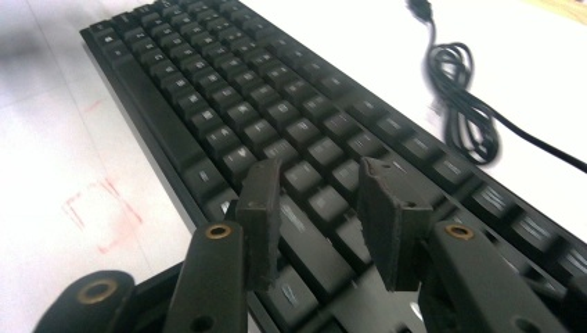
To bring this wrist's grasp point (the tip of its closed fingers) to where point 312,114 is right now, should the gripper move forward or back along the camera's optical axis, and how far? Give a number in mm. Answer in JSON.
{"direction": "forward", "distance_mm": 60}

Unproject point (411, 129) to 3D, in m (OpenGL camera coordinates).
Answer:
(0.065, 0.020, -0.163)

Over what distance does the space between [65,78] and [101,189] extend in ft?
0.40

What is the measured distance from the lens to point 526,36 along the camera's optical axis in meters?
0.26

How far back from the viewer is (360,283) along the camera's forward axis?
0.12 metres

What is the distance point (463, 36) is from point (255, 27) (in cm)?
18.0

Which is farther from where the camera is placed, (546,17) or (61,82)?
(546,17)

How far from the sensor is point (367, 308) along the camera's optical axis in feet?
0.38

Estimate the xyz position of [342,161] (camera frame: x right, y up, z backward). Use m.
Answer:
(0.025, 0.002, -0.154)

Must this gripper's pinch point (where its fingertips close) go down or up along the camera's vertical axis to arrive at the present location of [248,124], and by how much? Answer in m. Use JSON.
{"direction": "up", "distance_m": 0.030}

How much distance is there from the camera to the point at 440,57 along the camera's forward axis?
22.8 cm

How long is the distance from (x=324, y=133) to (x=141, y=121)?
0.11 meters

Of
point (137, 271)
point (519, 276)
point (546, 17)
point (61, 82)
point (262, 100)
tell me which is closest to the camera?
point (519, 276)

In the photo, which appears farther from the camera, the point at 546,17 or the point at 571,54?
the point at 546,17

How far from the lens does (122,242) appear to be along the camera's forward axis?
0.500ft

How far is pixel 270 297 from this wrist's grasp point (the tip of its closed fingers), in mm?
48

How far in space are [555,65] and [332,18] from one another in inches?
7.30

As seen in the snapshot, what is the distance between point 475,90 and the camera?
219mm

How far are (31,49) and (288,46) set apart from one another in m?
0.23

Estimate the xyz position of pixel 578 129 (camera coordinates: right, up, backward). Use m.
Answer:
(0.186, 0.024, -0.195)

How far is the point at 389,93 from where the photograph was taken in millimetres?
217

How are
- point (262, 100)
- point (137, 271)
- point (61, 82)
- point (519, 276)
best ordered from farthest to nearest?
1. point (61, 82)
2. point (262, 100)
3. point (137, 271)
4. point (519, 276)

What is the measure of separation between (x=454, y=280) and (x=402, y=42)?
0.24m

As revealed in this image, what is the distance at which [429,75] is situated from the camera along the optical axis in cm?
22.8

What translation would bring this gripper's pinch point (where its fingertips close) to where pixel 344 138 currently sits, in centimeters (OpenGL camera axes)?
(1.8, 2.1, -4.9)

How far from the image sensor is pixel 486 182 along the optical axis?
0.468 ft
